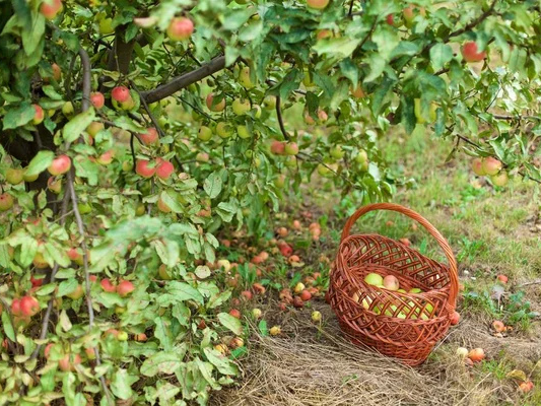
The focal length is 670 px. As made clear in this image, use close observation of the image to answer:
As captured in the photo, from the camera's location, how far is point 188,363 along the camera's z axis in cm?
204

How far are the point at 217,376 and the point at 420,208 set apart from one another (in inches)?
69.4

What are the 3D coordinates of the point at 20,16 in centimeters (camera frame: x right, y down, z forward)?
(-62, -46, 165)

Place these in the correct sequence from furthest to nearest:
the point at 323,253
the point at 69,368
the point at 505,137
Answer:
the point at 323,253 → the point at 505,137 → the point at 69,368

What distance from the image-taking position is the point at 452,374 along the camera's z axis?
7.97 ft

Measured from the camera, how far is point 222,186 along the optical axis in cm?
277

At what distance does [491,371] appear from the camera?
2.45 meters

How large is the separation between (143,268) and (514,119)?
4.83 ft

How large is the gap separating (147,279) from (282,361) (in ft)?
2.54

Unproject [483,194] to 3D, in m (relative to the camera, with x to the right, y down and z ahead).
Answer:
(1.23, -0.05, 3.82)

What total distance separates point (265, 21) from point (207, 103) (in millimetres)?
856

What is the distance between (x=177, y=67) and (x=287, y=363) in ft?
3.97

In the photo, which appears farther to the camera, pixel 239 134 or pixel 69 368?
pixel 239 134

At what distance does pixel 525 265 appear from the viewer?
10.2ft

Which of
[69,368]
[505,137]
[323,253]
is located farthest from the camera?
[323,253]

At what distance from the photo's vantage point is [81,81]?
2167 mm

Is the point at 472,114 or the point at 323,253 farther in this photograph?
the point at 323,253

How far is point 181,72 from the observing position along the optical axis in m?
2.64

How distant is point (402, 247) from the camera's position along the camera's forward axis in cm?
277

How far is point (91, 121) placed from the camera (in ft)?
6.08

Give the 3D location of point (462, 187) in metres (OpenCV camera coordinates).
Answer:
(1.14, -0.09, 3.94)

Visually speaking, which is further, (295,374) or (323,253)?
(323,253)

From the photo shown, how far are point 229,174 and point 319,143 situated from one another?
0.62 meters
